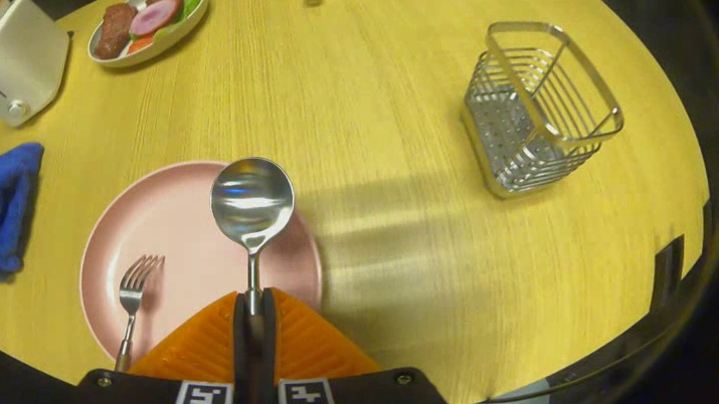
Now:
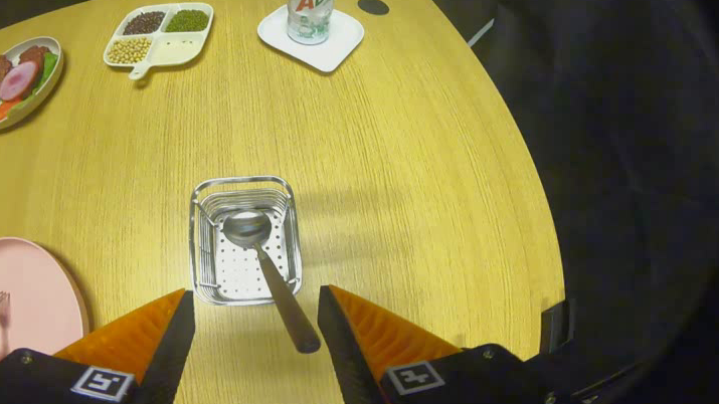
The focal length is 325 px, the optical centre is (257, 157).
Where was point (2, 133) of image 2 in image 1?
[140, 68]
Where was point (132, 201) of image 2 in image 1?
[355, 101]
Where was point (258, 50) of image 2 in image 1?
out of view
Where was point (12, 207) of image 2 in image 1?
[164, 137]
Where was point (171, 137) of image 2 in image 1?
[376, 40]
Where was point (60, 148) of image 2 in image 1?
[231, 65]
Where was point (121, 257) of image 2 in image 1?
[357, 167]
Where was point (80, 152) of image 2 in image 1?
[263, 64]
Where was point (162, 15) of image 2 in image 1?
out of view
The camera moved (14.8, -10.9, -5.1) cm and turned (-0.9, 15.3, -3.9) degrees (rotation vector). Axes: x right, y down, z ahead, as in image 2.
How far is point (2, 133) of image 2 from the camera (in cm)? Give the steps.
In image 1: (140, 68)
Lens distortion: too large to triangulate
Depth: about 38.1 cm
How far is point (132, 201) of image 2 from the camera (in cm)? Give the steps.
In image 1: (355, 101)
Lens distortion: too large to triangulate
Depth: about 32.4 cm
